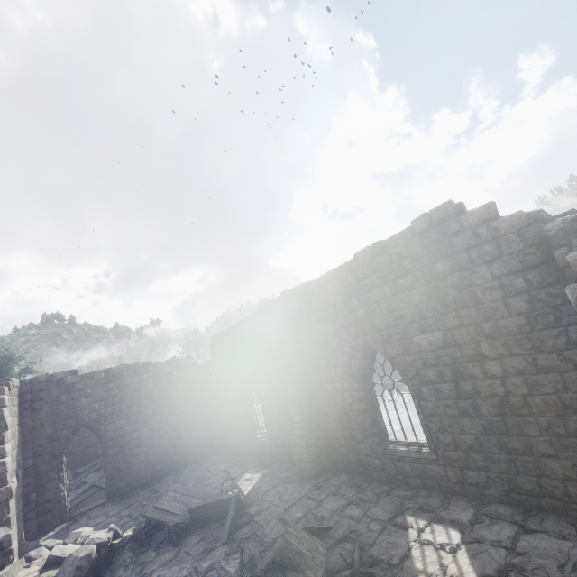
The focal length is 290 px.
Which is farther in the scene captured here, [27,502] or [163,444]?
[163,444]

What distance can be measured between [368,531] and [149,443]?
1389 centimetres

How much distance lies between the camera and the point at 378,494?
844 centimetres

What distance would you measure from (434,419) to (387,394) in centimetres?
2976

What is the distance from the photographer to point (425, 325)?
7.64 m

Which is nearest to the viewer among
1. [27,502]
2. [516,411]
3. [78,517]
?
[516,411]

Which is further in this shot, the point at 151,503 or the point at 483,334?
the point at 151,503

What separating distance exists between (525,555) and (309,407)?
22.4ft

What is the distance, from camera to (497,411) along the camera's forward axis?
653cm

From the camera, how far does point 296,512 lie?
343 inches

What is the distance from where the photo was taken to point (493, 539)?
18.8ft

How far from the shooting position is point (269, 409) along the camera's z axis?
13656 mm

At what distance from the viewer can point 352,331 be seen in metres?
9.52

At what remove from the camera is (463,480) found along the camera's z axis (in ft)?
23.6

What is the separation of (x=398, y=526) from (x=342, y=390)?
390 cm

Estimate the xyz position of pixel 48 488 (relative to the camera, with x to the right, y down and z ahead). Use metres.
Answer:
(-11.18, 9.29, 13.42)

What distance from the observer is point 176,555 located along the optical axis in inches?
328

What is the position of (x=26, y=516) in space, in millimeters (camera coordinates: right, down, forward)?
(-11390, 9900, 12547)

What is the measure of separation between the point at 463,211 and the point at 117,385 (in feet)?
60.3

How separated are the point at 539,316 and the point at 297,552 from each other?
735 centimetres

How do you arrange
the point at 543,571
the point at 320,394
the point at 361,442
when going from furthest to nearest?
the point at 320,394 → the point at 361,442 → the point at 543,571

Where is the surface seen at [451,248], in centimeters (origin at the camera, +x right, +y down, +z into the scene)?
(395, -97, 700)

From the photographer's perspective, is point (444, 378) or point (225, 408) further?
point (225, 408)
